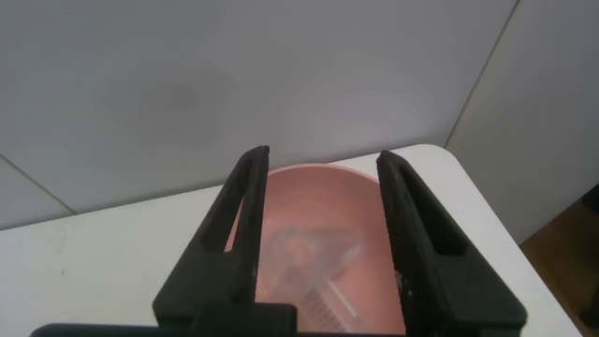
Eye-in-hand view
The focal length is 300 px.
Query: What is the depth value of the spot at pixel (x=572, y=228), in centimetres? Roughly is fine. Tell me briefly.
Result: Looking through the camera, the spot at pixel (x=572, y=228) is about 90 cm away.
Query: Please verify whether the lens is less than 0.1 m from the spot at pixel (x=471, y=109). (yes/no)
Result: no
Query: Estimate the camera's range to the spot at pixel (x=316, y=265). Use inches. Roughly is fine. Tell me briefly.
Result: In this image, the depth of the spot at pixel (x=316, y=265) is roughly 9 in.
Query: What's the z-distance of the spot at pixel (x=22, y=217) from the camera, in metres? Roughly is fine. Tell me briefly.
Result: The spot at pixel (x=22, y=217) is at a depth of 0.28 m.
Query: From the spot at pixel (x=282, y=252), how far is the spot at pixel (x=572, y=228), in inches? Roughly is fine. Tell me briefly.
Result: distance from the spot at pixel (x=282, y=252) to the spot at pixel (x=572, y=228) is roughly 42 in
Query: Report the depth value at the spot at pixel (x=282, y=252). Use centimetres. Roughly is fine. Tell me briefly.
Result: Seen from the camera, the spot at pixel (x=282, y=252) lies at a depth of 24 cm.
